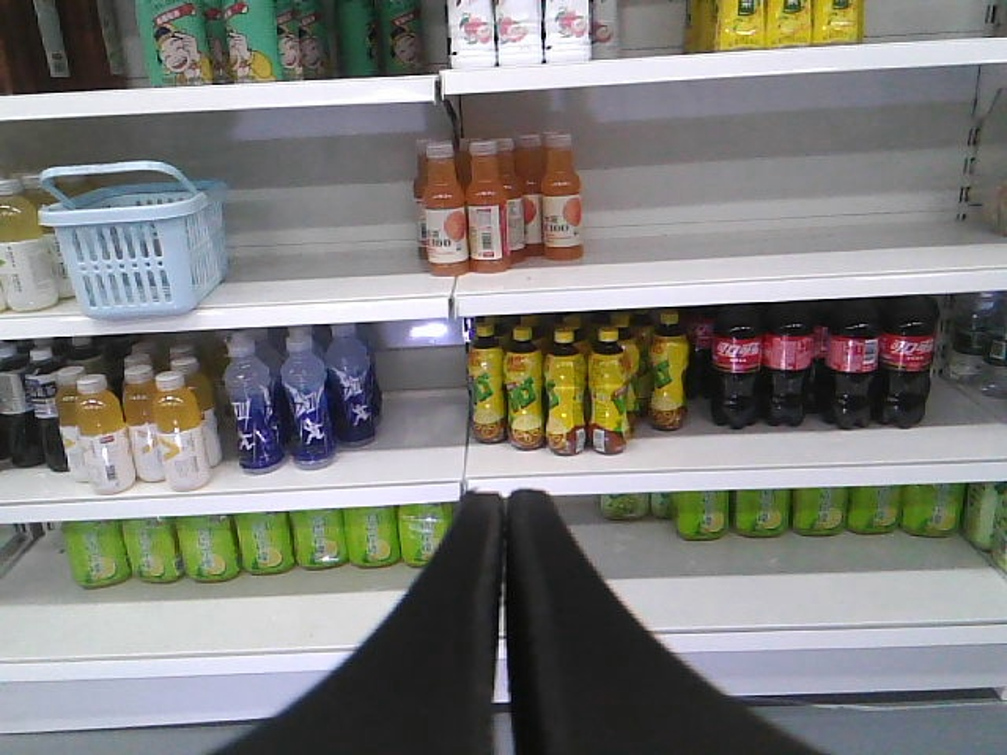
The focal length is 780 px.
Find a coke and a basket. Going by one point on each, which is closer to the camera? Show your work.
Coke: pixel (740, 323), depth: about 125.9 cm
Basket: pixel (142, 244), depth: about 102.7 cm
Depths: 102.7 < 125.9
Closer: basket
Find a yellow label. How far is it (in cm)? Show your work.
Pixel: (784, 32)
Edge pixels: (767, 23), (811, 23)
Apparent size = 811 - 767 = 44 px
Real size: about 5.8 cm
Distance from the camera = focal length * real size / apparent size = 780 * 5.8 / 44 = 102.8 cm
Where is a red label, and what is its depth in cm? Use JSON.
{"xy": [903, 353], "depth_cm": 122.6}
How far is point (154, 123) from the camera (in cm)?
136.2
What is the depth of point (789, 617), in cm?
124.5
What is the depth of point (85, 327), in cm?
110.2
